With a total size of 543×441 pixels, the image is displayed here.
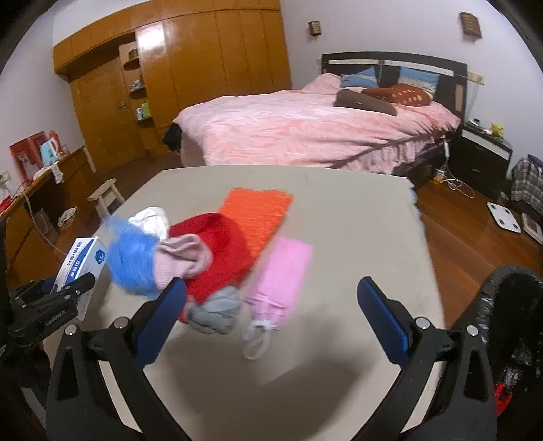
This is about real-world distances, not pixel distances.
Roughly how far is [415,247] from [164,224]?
1.075 feet

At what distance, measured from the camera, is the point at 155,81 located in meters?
2.00

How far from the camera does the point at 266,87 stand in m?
2.85

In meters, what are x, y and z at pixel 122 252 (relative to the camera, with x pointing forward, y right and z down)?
(0.168, -0.150, 0.031)

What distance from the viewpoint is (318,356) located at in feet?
0.45

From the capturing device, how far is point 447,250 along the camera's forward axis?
733 millimetres

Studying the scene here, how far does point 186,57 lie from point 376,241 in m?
3.18

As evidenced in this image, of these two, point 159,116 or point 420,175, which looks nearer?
point 420,175

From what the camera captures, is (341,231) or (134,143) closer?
(341,231)

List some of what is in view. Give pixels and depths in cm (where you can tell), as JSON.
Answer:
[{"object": "pink face mask", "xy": [282, 275], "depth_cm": 18.5}, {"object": "grey cloth", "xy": [217, 312], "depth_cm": 14.6}, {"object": "black bag", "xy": [512, 305]}, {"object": "pale pink cloth", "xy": [183, 261], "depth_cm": 15.7}, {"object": "orange mat", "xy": [258, 214], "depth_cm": 24.5}, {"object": "red garment", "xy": [217, 251], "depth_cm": 17.6}]

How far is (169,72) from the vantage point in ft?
6.62

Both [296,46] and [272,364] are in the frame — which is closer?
[272,364]

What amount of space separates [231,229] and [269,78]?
11.437 feet

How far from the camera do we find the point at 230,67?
7.865ft

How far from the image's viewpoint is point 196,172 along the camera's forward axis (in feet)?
1.46

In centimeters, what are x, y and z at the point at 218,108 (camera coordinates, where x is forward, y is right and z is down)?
(117.3, -34.8, -74.2)

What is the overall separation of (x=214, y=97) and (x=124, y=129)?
155.1 cm

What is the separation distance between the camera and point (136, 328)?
0.201ft
